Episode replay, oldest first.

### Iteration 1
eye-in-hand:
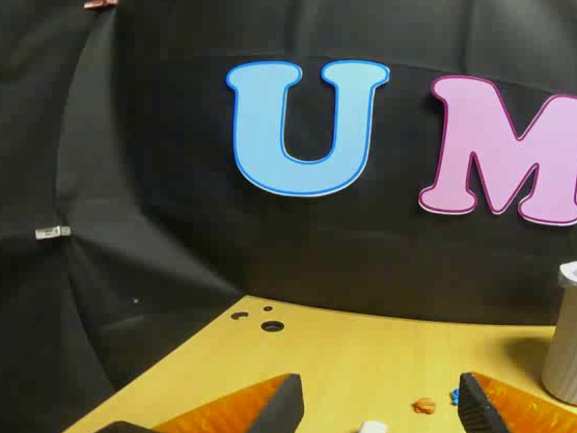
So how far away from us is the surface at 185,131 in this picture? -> 77.4 centimeters

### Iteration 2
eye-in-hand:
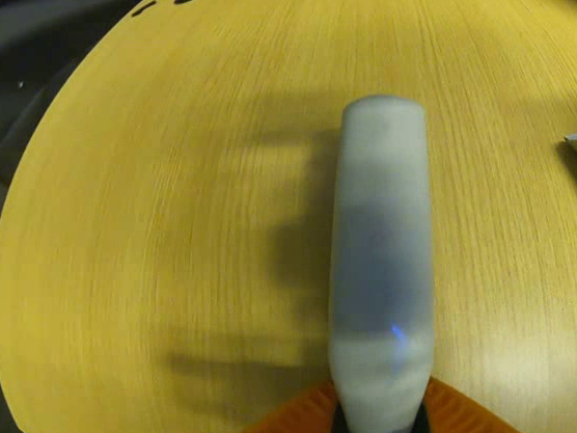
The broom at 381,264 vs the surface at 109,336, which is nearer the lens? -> the broom at 381,264
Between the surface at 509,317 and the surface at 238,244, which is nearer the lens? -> the surface at 509,317
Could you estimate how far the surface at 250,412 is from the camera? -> 15.3 centimeters

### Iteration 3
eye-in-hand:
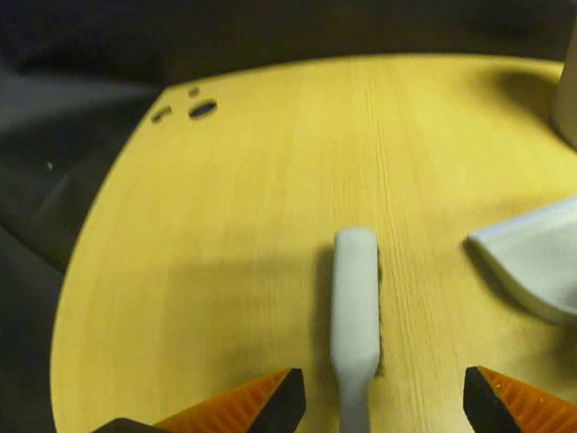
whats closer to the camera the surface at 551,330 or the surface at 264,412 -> the surface at 264,412
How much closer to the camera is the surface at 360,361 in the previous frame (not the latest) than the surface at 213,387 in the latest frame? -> 15.5 centimeters
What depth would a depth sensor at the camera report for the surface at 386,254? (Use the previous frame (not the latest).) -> 10.1 centimeters
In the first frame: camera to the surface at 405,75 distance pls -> 58.6 centimeters
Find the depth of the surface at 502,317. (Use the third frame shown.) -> 21.4 centimeters
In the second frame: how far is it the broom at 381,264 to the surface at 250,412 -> 12.8 centimeters
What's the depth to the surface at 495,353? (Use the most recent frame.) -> 19.8 centimeters
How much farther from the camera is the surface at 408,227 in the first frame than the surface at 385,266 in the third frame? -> 39.3 centimeters
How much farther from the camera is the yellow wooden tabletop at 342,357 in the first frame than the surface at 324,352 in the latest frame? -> 35.9 centimeters
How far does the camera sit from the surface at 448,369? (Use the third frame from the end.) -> 53.0 centimeters
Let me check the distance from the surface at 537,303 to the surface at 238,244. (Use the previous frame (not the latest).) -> 16.9 centimeters
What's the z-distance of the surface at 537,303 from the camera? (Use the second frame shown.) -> 13.2 centimeters
